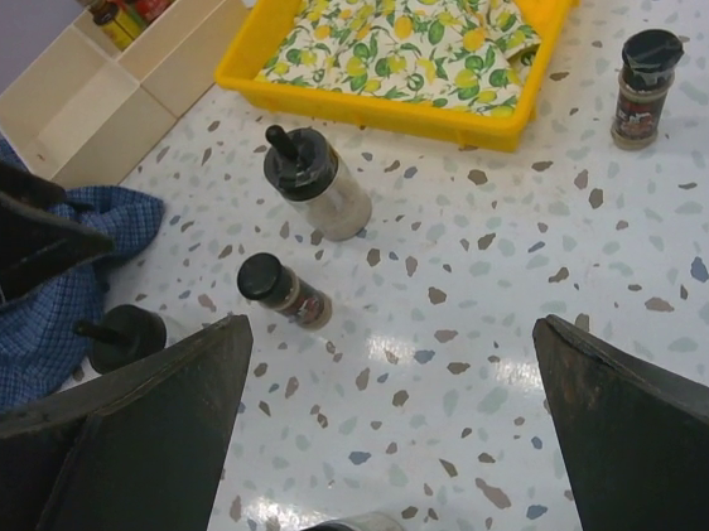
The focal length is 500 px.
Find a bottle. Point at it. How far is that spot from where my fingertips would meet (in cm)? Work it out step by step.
Where the fingertips would meet: at (390, 324), depth: about 14.9 cm
Bottle: at (304, 168), depth: about 41.9 cm
Ahead = object depth - fingertip depth = 41.9 - 14.9 = 27.0 cm
Right of the fingertips: about -7.5 cm
Down from the fingertips: about -9.9 cm
Distance = sqrt(ahead^2 + right^2 + down^2) = sqrt(27.0^2 + (-7.5)^2 + (-9.9)^2) = 29.7 cm
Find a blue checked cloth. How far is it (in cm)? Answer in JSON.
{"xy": [29, 346], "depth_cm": 50.7}
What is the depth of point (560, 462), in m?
0.379
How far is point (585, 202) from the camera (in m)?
0.450
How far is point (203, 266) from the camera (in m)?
0.555
